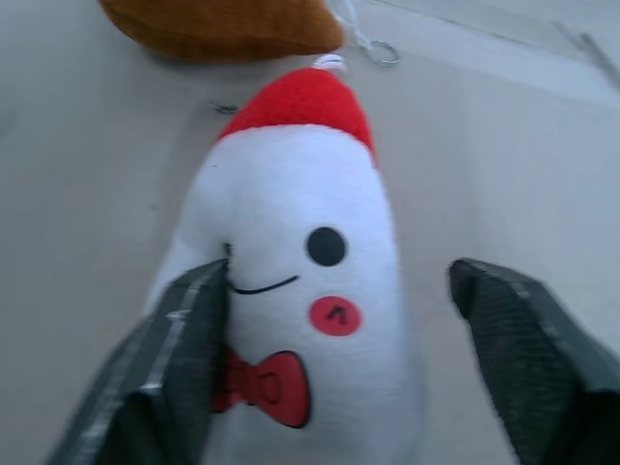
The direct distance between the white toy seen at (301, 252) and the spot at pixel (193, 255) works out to 3.2 centimetres.
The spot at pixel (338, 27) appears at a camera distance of 17.3 centimetres.
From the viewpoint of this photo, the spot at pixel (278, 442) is 8.0 centimetres away.
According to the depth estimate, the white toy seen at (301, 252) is 8.7 centimetres from the camera.
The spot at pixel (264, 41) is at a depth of 16.0 centimetres.
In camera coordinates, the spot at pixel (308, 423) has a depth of 7.8 centimetres.
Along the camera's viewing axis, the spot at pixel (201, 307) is 7.6 centimetres out.
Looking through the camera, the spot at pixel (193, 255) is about 10.1 centimetres away.
